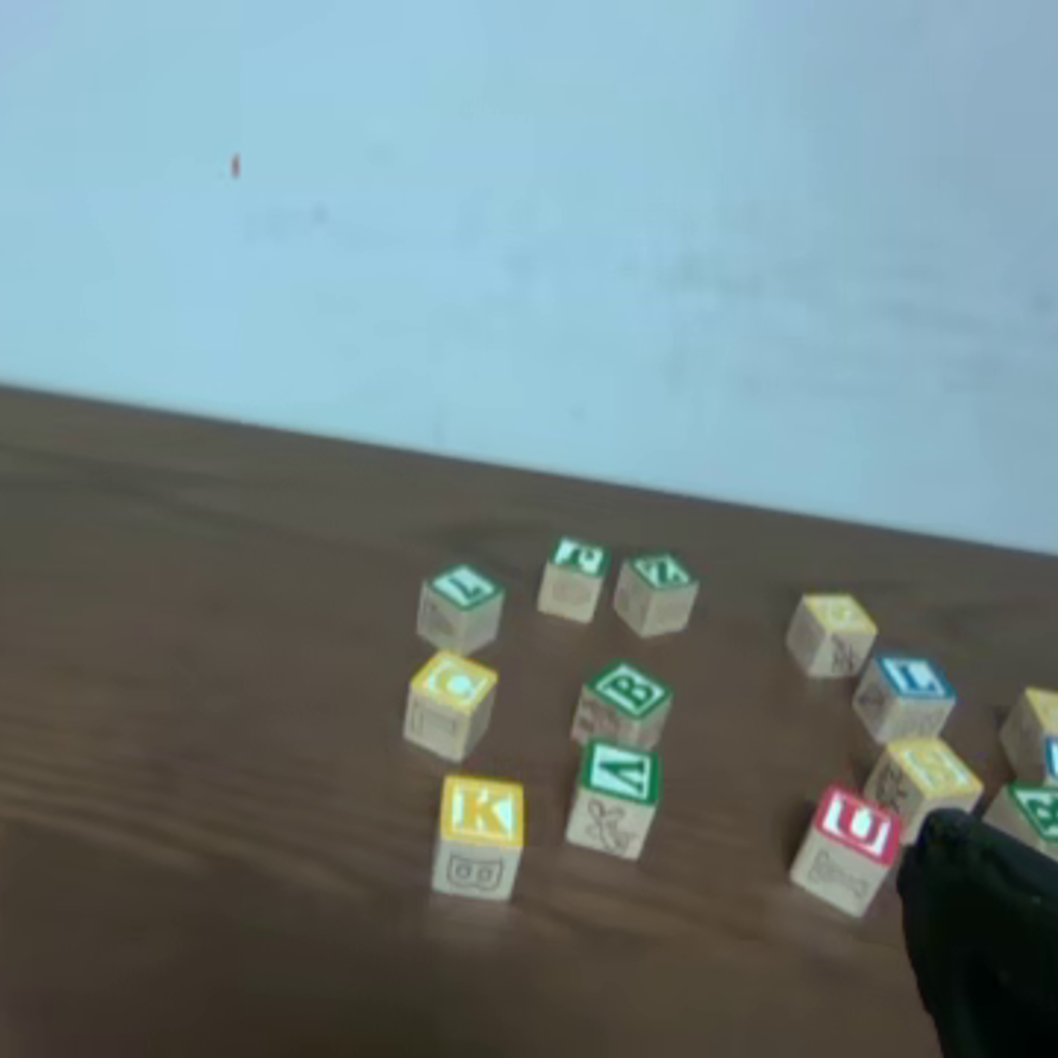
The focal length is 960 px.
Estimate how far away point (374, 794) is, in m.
0.390
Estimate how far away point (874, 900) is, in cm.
37.5
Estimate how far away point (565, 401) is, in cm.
62.0
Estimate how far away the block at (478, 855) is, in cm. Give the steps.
Actual size: about 4.2 cm
Opposite edges: (473, 898), (488, 781)
Size in the image = sqrt((488 - 473)^2 + (898 - 781)^2) = 118 px
Depth = focal length * actual size / size in the image = 960 * 4.2 / 118 = 34.2 cm
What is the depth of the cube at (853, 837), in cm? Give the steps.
Actual size: about 4.1 cm
Opposite edges: (823, 898), (871, 804)
Size in the image = sqrt((871 - 823)^2 + (898 - 804)^2) = 106 px
Depth = focal length * actual size / size in the image = 960 * 4.1 / 106 = 37.1 cm
